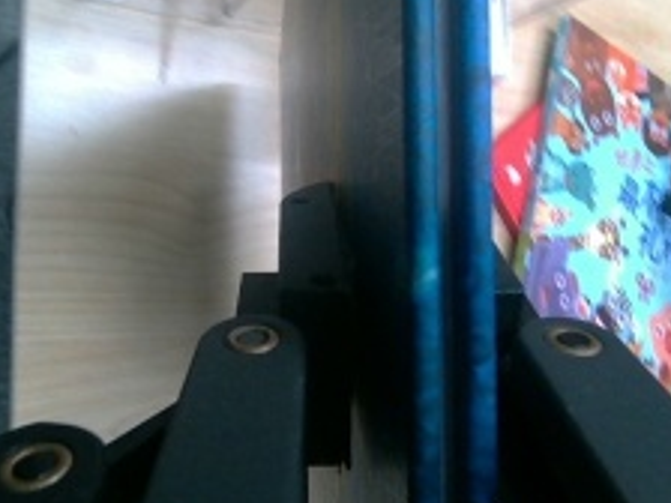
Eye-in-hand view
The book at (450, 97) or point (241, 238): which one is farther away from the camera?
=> point (241, 238)
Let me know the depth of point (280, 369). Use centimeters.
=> 7.0
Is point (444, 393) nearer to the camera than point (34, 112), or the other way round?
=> point (444, 393)
